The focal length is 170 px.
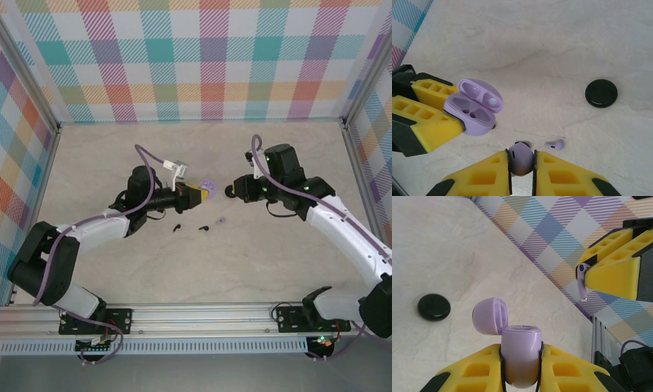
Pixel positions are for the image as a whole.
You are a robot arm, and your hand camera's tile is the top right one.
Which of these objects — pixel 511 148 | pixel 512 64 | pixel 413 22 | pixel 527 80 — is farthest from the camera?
pixel 413 22

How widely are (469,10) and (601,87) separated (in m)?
0.455

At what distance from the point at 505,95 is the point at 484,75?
0.086 metres

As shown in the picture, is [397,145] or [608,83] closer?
[397,145]

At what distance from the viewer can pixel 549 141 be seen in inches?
11.84

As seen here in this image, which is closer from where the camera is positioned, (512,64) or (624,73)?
(624,73)

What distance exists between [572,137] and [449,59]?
0.400 metres

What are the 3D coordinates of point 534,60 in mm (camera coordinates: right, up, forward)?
(25, 83, 362)

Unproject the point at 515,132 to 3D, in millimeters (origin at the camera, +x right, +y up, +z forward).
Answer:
(-13, -68, 332)

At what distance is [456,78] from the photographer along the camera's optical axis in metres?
0.447

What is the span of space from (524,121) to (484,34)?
27.5cm

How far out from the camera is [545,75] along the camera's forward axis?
34.0 centimetres

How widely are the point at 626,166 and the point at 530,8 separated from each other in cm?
38.8

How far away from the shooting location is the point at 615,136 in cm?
26.2

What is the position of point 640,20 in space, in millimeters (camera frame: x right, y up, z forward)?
(210, 138, 296)

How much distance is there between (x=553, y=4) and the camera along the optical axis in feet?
1.261

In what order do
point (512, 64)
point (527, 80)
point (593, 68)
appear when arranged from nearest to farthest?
point (593, 68)
point (527, 80)
point (512, 64)

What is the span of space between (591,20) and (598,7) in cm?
3.2

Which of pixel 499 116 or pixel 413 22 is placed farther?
pixel 413 22

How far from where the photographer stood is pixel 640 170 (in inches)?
9.35

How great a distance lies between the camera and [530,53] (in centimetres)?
37.1

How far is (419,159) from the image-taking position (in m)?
0.419

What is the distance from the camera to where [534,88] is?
1.125ft
